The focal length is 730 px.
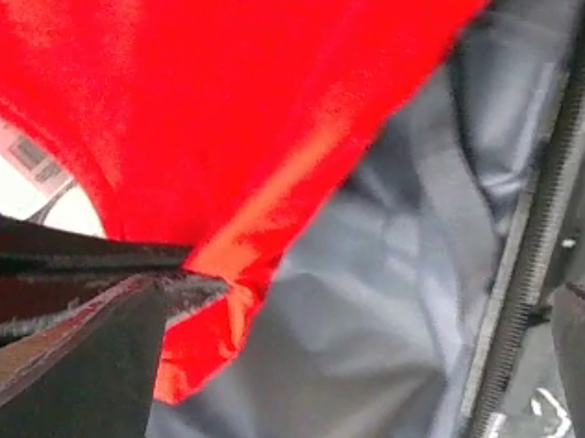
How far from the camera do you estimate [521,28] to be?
0.28 meters

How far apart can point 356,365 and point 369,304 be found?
3.3 cm

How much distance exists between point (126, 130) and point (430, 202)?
0.15 metres

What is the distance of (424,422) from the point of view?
1.121 ft

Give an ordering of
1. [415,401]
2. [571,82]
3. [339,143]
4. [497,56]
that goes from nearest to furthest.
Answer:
[571,82], [339,143], [497,56], [415,401]

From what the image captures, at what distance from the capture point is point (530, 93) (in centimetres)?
27.6

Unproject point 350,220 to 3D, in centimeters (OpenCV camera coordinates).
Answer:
(3.1, 0.1, 37.1)

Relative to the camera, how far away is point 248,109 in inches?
12.59

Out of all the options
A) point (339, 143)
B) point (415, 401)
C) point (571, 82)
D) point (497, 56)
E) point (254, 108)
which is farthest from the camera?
point (415, 401)

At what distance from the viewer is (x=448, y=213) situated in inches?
12.29

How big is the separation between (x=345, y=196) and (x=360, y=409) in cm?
11.0

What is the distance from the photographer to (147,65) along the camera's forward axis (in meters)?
0.34

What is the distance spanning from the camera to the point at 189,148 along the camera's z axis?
0.34 metres

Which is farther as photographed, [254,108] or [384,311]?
[384,311]

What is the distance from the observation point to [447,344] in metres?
0.33

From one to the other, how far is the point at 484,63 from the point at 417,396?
169mm

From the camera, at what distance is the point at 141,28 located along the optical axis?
0.34 metres

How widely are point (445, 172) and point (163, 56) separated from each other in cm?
13.9

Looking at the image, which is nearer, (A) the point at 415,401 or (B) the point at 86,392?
(B) the point at 86,392

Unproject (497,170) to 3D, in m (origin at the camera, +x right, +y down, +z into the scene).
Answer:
(0.086, -0.020, 0.296)

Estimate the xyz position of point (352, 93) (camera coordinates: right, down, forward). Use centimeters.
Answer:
(2.1, -4.2, 24.1)

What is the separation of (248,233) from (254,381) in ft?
0.52

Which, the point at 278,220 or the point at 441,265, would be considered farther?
the point at 441,265
